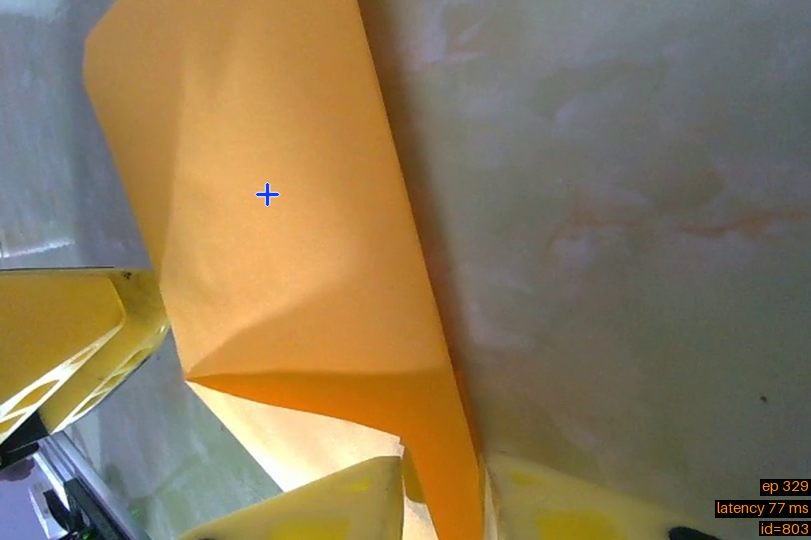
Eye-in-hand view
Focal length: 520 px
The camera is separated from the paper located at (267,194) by 4.5 inches.
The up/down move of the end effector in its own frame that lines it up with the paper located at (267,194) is 1.6 inches up.
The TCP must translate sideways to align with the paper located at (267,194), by 1.5 inches to the left.
